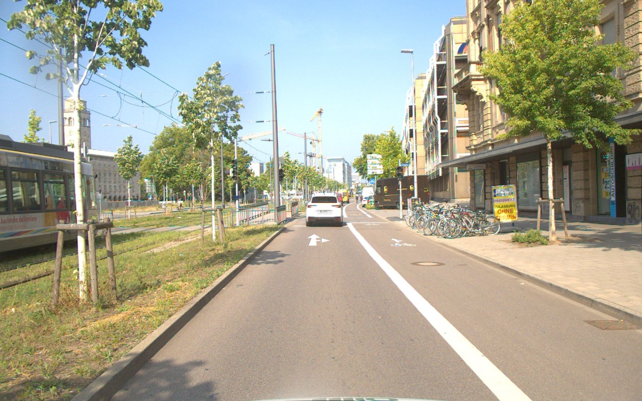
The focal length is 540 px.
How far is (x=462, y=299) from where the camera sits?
8.02 m

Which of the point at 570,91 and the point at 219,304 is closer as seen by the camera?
the point at 219,304

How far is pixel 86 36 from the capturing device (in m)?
7.85

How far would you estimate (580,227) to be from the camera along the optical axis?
1846cm

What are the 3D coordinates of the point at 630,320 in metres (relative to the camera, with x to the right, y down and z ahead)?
(3.80, 1.47, 6.74)

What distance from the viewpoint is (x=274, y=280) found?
381 inches

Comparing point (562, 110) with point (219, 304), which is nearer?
point (219, 304)

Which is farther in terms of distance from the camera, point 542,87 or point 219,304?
point 542,87

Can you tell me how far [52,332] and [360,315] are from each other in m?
3.64

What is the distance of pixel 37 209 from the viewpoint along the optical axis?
16560mm

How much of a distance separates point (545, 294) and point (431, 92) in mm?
67955

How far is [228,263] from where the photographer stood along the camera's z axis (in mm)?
11412

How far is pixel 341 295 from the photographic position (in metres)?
8.40

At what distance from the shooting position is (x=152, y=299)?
25.3 ft

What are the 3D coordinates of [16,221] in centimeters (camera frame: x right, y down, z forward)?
(-878, 66, 1534)

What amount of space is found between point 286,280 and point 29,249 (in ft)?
41.3

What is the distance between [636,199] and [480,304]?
14.2m

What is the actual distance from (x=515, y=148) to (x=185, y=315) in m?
21.9

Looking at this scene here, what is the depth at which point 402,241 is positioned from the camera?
17984mm

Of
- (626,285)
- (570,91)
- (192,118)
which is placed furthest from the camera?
(192,118)

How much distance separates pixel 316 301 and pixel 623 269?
18.8 feet

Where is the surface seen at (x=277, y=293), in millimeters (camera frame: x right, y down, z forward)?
(-761, 1436, 8462)

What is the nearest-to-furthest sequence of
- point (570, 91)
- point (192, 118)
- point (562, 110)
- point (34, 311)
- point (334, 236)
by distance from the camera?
point (34, 311) < point (570, 91) < point (562, 110) < point (192, 118) < point (334, 236)
